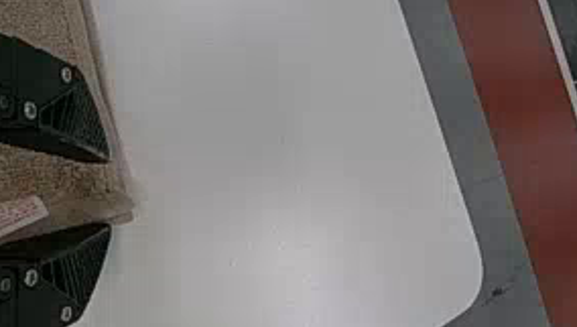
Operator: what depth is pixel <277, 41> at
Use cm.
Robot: 29.7 cm
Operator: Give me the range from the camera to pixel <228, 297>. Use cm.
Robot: 23.5 cm
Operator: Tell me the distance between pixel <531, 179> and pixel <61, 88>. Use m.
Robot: 2.208 m
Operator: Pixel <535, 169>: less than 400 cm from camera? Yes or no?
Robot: yes
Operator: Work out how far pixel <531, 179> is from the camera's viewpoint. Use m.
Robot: 2.031 m
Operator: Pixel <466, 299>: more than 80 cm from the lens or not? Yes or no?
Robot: no
